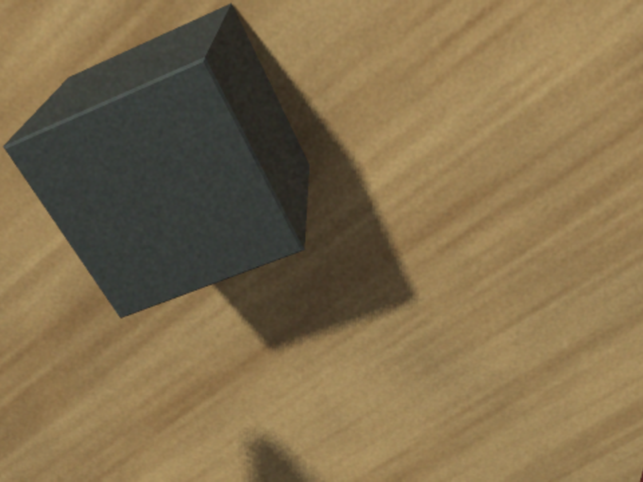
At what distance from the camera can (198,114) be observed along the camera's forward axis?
0.108m

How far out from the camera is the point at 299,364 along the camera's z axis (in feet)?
0.563

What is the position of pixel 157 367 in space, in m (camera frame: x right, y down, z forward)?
(-0.037, 0.028, 0.172)

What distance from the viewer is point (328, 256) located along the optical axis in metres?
0.158

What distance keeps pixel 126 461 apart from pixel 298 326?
58 mm

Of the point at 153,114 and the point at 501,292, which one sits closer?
the point at 153,114

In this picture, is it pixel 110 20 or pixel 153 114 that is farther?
pixel 110 20

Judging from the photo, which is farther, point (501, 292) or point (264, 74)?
point (501, 292)

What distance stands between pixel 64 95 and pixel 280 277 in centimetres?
5.8

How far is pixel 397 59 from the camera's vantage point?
0.137 metres

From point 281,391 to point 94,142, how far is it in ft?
0.277

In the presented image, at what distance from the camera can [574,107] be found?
14.1 cm

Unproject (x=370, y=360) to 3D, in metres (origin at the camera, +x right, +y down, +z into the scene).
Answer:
(0.011, 0.026, 0.171)

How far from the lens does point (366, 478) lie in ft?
0.619

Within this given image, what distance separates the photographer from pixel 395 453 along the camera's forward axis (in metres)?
0.184

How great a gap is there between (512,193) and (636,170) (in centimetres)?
2.4

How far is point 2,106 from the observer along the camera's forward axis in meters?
0.142
